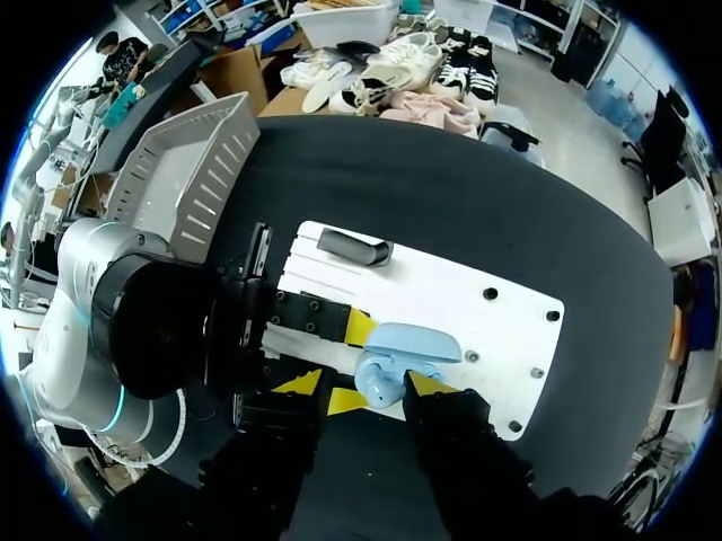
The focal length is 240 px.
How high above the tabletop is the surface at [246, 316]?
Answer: 114 millimeters
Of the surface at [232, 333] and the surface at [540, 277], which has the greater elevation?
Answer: The surface at [232, 333]
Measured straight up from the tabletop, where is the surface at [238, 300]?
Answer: 117 millimeters
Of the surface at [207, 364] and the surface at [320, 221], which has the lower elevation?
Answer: The surface at [320, 221]
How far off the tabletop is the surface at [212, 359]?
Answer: 119 millimeters
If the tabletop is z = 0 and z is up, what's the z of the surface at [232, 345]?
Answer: 113 millimeters
